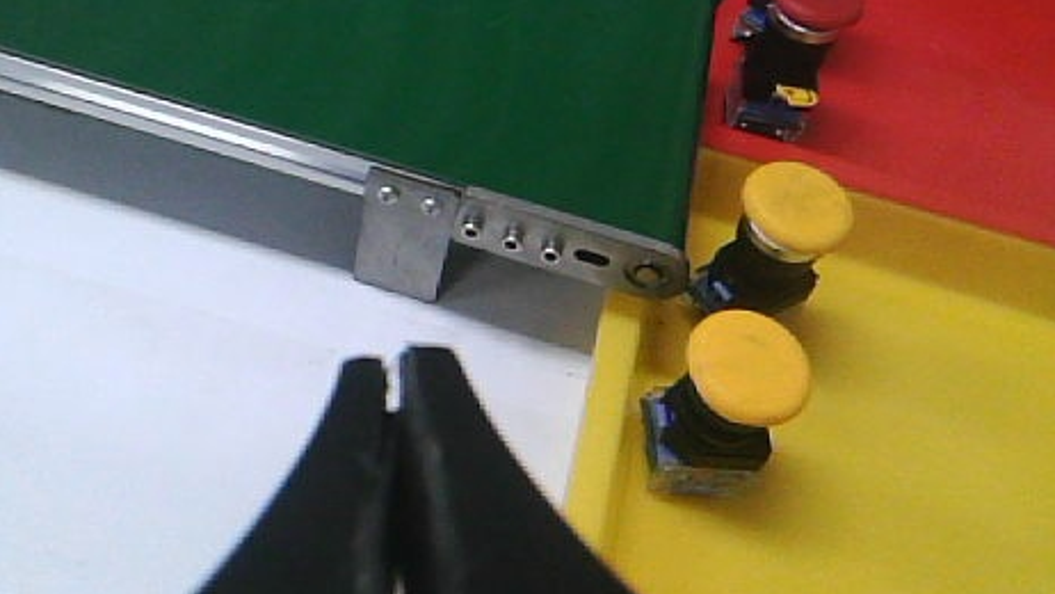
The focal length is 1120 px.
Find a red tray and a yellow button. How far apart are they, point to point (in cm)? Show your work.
Red tray: pixel (976, 97), depth ≈ 54.0 cm
Yellow button: pixel (747, 359), depth ≈ 34.4 cm
Offset in the image plane ≈ 19.0 cm
Depth offset = 54.0 - 34.4 = 19.6 cm
Straight-line distance = √(offset in the image plane² + depth offset²) = √(19.0² + 19.6²) = 27.3 cm
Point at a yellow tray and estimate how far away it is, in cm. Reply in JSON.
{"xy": [925, 549], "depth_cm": 39.0}
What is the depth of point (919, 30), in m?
0.567
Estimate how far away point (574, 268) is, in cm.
38.8
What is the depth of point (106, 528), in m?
0.366
